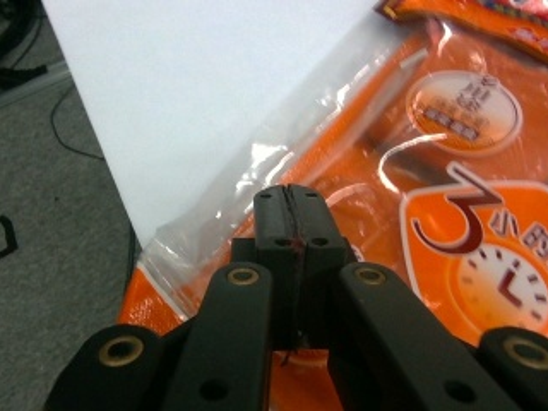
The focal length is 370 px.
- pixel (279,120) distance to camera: 15 cm
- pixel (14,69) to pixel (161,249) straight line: 124 cm
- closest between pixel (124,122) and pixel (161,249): pixel (161,249)
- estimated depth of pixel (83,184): 91 cm
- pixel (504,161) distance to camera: 12 cm
